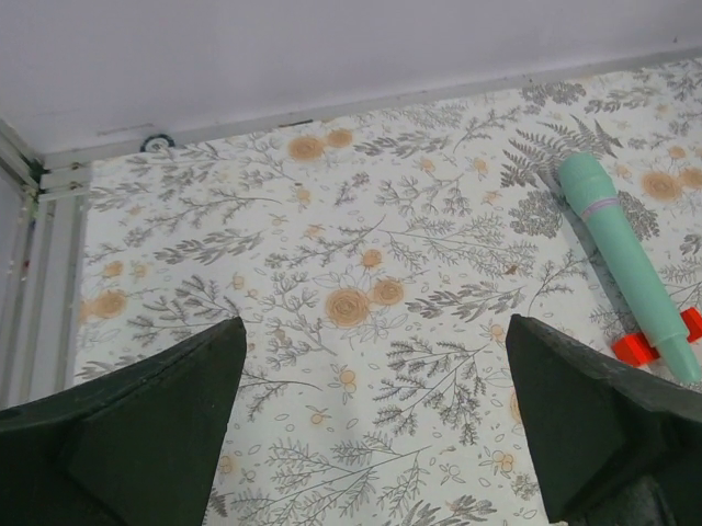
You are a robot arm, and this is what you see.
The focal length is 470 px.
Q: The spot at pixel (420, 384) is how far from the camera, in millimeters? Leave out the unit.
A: 396
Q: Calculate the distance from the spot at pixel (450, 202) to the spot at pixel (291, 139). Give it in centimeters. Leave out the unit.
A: 19.8
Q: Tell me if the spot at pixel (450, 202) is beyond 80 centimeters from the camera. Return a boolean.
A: false
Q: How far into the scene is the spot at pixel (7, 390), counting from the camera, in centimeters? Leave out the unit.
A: 44.3
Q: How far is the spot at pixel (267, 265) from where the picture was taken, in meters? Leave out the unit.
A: 0.464
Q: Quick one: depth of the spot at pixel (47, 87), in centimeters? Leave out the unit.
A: 50.9
